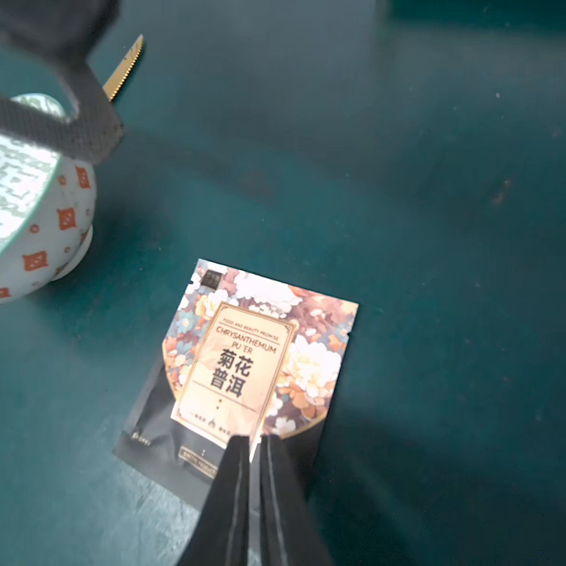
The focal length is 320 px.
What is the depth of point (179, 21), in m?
0.284
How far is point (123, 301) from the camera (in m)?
0.171
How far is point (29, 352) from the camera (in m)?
0.176
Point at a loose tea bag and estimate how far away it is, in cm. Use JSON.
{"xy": [262, 362], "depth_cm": 13.5}
